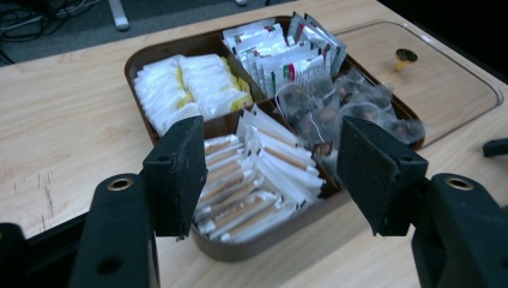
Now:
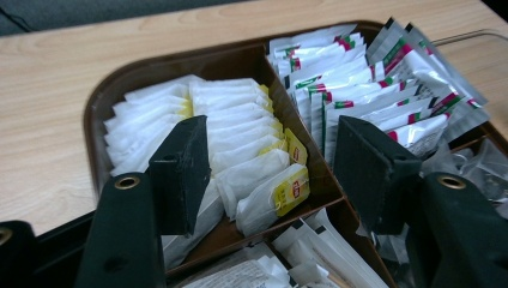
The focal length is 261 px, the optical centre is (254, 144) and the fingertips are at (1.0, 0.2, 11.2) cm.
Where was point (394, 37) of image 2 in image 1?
[296, 21]
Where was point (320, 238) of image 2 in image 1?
[256, 118]
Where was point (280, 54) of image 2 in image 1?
[231, 39]
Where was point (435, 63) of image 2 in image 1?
[319, 31]
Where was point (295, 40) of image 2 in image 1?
[238, 29]
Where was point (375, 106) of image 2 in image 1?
[284, 55]
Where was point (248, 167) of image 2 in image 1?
[216, 96]
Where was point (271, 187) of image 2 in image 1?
[229, 104]
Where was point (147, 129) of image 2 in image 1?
[157, 81]
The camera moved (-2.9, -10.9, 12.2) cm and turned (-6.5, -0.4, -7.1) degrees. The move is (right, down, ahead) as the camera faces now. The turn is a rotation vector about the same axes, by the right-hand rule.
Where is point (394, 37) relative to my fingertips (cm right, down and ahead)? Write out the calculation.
Match in image 1: (296, 21)
Lens distortion: small
With the camera's turn undone = (296, 21) rotated by (6.5, 0.4, 7.1) degrees = (318, -11)
Disparity in x = 318 − 394 = -76 px
Pixels from centre = 318 − 254 = 64 px
Depth = (focal length × move right − pixels from centre × move ahead) / disparity = (261 × (-2.9) − 64 × 12.2) / (-76) = (-756.9 − 780.8) / (-76) = -1537.7 / (-76) = 20.2 cm
Right of the camera ≈ 11.0 cm
Down from the camera ≈ -8.4 cm
From the fingertips = (right, down, depth) − fingertips = (11.0, -8.4, 20.2) − (1.0, 0.2, 11.2) = (10.0, -8.6, 9.0) cm
Between the fingers? no
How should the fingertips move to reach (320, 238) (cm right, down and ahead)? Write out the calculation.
Match in image 1: (256, 118)
Lens distortion: small
With the camera's turn undone = (256, 118) rotated by (6.5, 0.4, 7.1) degrees = (263, 88)
Disparity in y = 88 − 238 = -150 px
Pixels from centre = 88 − 144 = -56 px
Depth = (focal length × move down − pixels from centre × move ahead) / disparity = (261 × (-10.9) − (-56) × 12.2) / (-150) = (-2844.9 − (-683.2)) / (-150) = -2161.7 / (-150) = 14.4 cm
Right of the camera = (x − centre x) × depth / focal length = (320 − 254) × 14.4 / 261 = 3.6 cm
Down from the camera = (y − centre y) × depth / focal length = (238 − 144) × 14.4 / 261 = 5.2 cm
From the fingertips = (right, down, depth) − fingertips = (3.6, 5.2, 14.4) − (1.0, 0.2, 11.2) = (2.6, 5.0, 3.2) cm
Between the fingers? no
